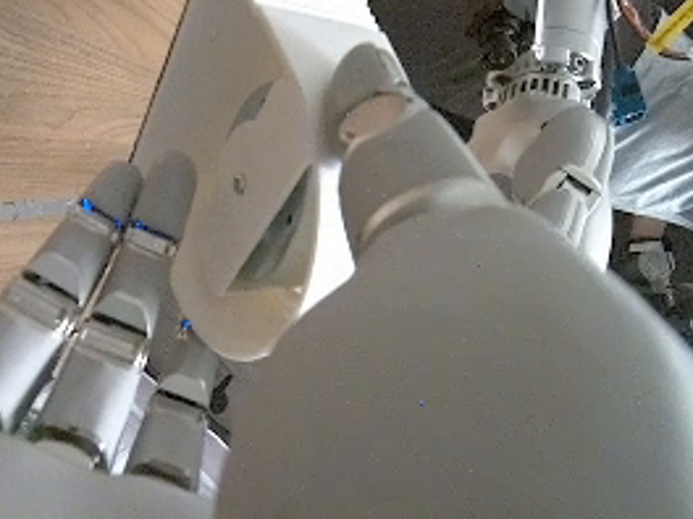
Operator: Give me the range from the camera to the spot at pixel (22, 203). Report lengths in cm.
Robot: 50.8 cm
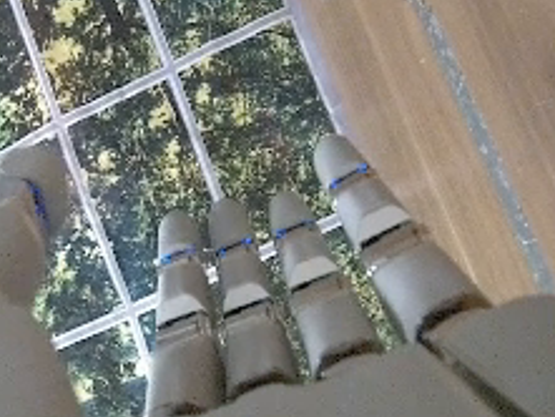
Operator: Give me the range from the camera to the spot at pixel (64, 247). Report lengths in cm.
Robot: 58.8 cm
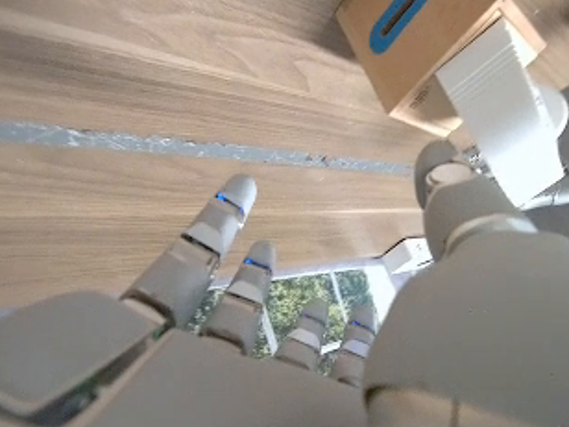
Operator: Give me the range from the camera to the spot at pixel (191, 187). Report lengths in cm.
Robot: 42.9 cm
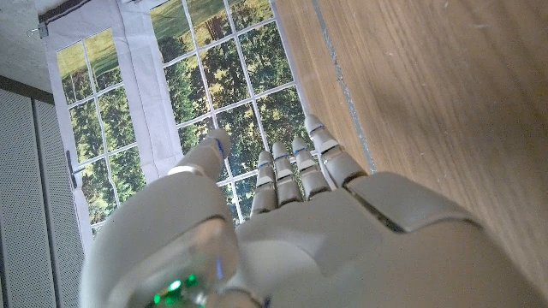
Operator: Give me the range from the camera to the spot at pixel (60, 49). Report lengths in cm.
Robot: 69.1 cm
